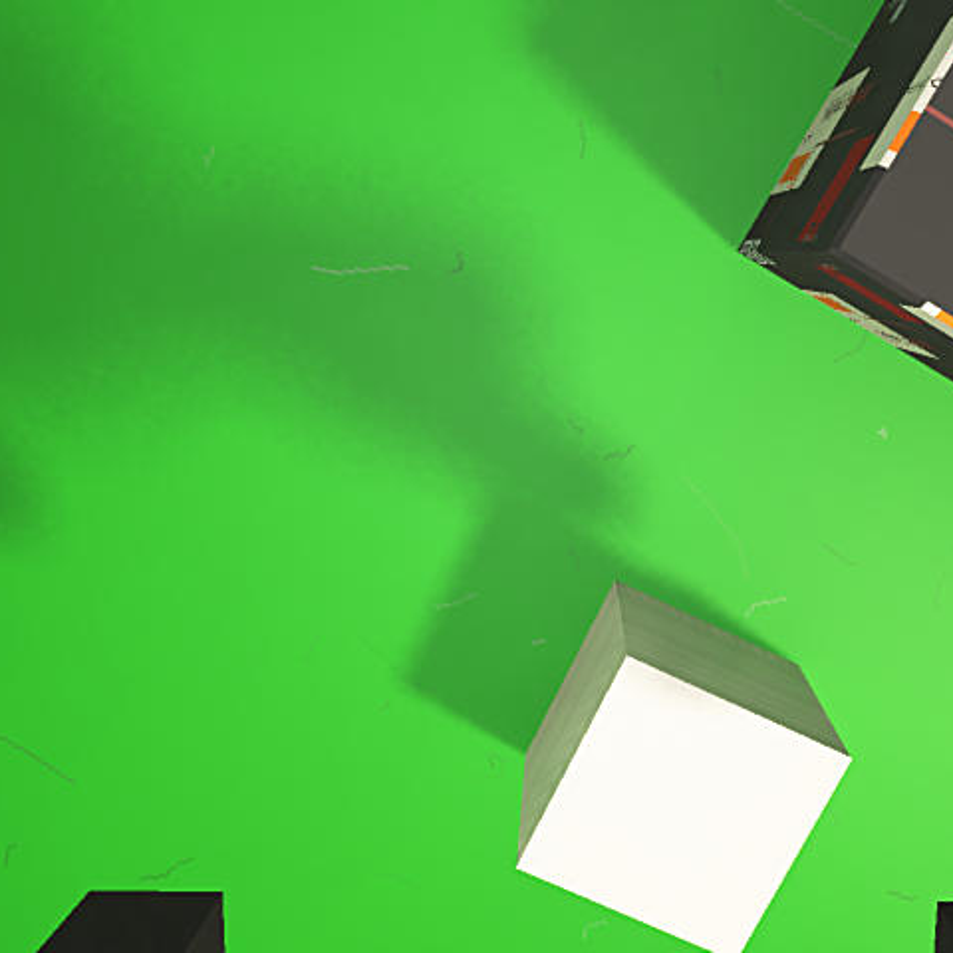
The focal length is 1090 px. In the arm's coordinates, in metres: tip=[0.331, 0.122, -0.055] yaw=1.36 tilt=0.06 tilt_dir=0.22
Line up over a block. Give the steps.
Block: at (676, 773)
Going straight down, the gripper lands at: (576, 774)
Offset right in the image ≈ 0.013 m
Offset up in the image ≈ 0.000 m
Image right, in the arm's axes = (cos(yaw), sin(yaw)) = (cos(1.36), sin(1.36)) = (0.209, 0.978)
Image up, in the arm's axes = (-sin(yaw), cos(yaw)) = (-0.978, 0.209)
Move = offset right * image right + offset up * image up = 0.013 * (0.209, 0.978) + 0.000 * (-0.978, 0.209) = (0.003, 0.013) m
Target = tip + move = (0.331, 0.122) + (0.003, 0.013) = (0.334, 0.135) m
Length of the move = sqrt(0.003^2 + 0.013^2) = 0.013 m
Lined up already (within 0.02 m)? 0.013 < 0.02, so yes
